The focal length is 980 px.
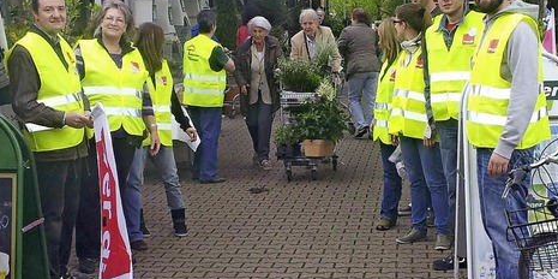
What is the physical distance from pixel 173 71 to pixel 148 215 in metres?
3.69

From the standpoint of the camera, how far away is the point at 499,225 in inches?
210

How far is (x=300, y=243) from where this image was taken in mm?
7899

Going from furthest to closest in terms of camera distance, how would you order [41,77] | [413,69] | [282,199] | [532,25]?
1. [282,199]
2. [413,69]
3. [41,77]
4. [532,25]

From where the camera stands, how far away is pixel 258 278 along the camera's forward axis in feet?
22.3

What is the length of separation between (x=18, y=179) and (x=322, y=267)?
275 centimetres

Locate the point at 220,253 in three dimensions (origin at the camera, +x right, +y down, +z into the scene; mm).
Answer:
(-455, 877, 7619)

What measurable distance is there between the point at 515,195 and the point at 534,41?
2.65 feet

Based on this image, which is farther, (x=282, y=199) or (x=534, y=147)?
(x=282, y=199)

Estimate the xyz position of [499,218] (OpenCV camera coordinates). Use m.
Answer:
(1.20, 0.43, 5.34)

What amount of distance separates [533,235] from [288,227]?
4.54m

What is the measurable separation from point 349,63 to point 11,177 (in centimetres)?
1007

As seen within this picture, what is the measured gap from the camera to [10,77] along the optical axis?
240 inches

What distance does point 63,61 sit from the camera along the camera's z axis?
20.4 ft

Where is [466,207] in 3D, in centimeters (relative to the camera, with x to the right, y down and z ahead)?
(111, 40, 582)

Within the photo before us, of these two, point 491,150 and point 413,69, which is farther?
point 413,69

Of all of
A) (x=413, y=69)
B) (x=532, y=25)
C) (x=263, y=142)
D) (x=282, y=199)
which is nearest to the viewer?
(x=532, y=25)

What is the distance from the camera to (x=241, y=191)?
34.5ft

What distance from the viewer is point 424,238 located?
25.8ft

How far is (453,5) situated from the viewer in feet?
21.3

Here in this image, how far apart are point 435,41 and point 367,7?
50.3 meters

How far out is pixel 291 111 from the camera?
1127 centimetres

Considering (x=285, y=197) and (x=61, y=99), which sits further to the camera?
(x=285, y=197)
